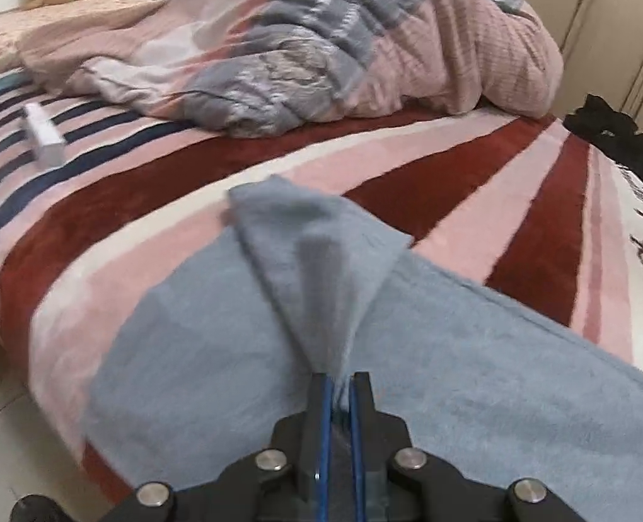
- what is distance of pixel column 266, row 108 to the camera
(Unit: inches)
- About 14.4 in.
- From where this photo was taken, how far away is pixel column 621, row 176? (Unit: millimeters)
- About 741 mm.
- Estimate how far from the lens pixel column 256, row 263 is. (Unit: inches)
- About 8.9 in.
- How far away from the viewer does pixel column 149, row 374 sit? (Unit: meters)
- About 0.172 m.
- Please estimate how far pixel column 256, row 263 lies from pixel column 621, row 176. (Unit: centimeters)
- About 96.7 cm.
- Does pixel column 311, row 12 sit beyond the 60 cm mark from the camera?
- No.
